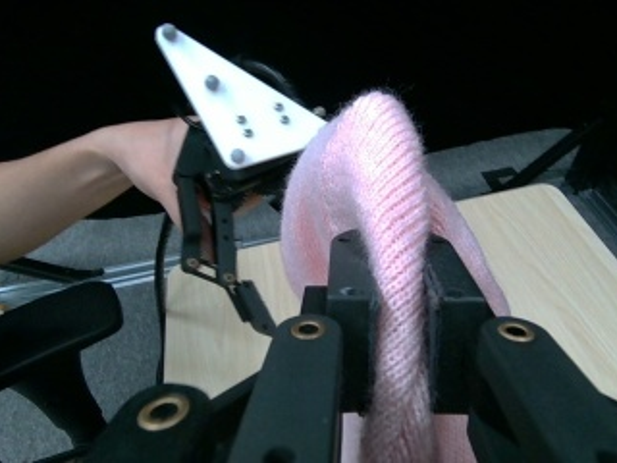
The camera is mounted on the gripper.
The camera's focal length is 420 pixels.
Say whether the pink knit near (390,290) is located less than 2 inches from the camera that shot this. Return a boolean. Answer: False
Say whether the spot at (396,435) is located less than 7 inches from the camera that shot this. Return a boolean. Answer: True
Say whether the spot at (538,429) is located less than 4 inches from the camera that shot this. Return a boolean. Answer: True
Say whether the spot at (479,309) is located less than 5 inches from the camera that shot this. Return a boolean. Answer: True
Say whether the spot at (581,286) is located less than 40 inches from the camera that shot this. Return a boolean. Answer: True
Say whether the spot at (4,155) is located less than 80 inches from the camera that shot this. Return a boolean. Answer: True
